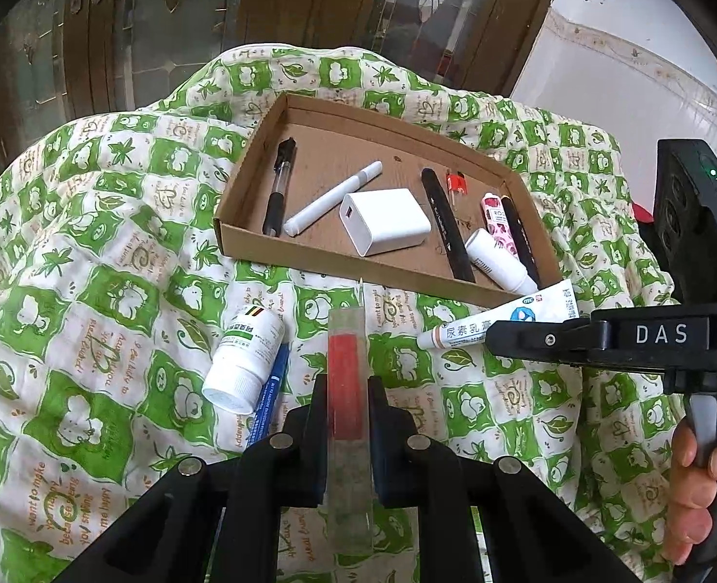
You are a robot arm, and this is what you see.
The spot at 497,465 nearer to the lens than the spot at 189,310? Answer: yes
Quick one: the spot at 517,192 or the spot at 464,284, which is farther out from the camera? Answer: the spot at 517,192
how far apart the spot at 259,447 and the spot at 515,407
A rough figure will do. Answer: around 20cm
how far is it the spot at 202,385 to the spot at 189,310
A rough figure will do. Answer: around 5cm
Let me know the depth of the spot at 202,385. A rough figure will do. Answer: around 14cm
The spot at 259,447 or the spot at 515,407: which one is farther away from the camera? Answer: the spot at 515,407
